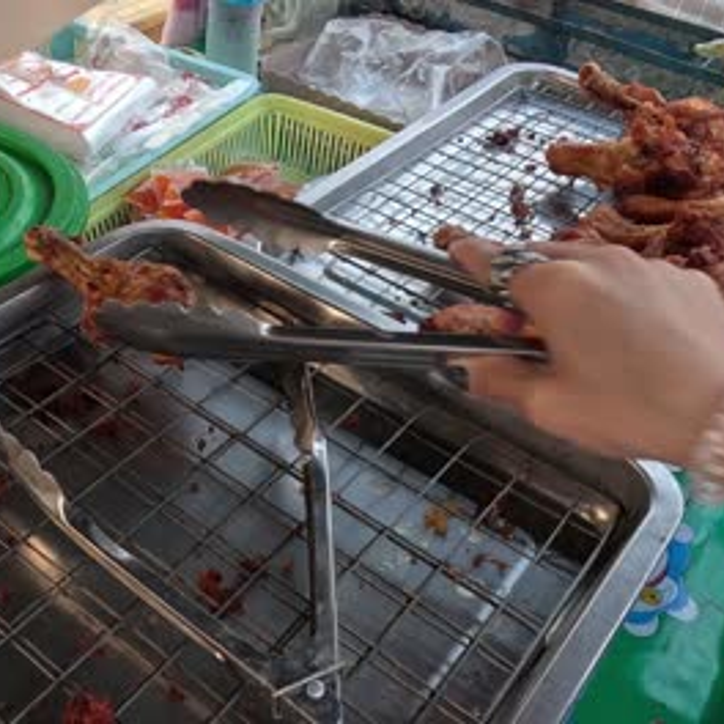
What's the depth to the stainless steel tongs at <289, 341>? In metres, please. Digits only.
0.539
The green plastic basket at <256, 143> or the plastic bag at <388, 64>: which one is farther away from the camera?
plastic bag
